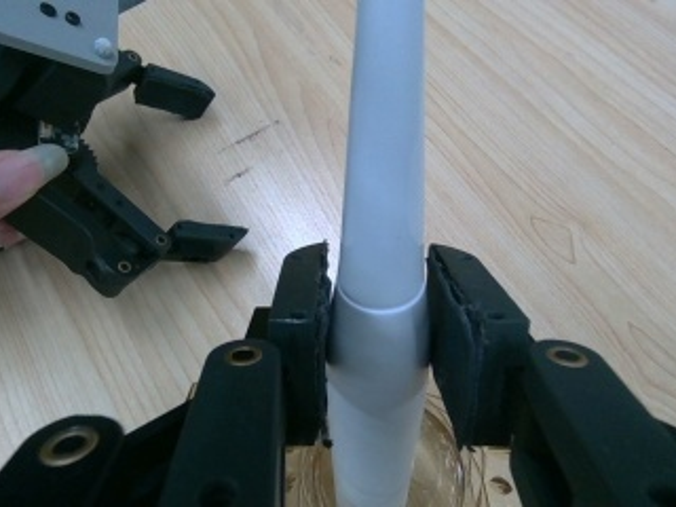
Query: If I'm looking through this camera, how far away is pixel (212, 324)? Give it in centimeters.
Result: 23.2 cm
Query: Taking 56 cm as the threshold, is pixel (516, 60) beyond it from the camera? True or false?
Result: False
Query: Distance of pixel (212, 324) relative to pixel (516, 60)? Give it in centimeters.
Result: 24.0 cm
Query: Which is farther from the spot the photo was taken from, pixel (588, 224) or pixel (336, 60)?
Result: Pixel (336, 60)
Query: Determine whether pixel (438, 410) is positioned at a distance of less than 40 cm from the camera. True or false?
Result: True
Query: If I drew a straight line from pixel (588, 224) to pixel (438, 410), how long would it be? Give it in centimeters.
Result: 12.7 cm
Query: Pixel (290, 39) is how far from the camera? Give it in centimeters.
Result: 30.4 cm
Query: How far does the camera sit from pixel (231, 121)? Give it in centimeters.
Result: 28.2 cm
